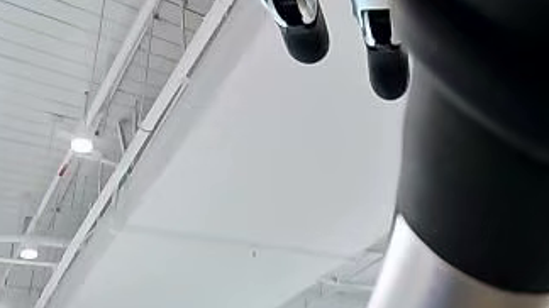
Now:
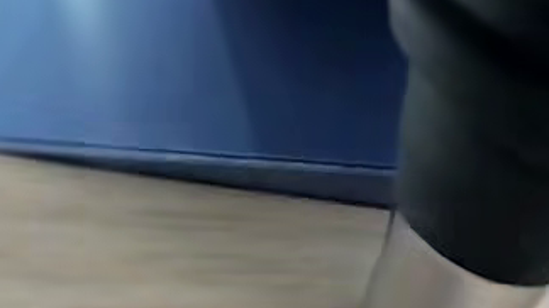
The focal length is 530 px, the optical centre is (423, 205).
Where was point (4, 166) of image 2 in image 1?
out of view
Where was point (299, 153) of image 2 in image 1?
out of view
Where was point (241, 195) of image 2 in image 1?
out of view
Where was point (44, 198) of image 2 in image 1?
out of view
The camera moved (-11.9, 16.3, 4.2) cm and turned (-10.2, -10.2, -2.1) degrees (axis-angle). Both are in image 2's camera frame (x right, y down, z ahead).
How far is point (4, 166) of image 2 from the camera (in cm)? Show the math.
In image 1: out of view, so can't triangulate
Depth by eye ≈ 9.4 cm
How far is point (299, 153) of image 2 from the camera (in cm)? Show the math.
In image 1: out of view, so can't triangulate
Depth by eye ≈ 9.9 cm
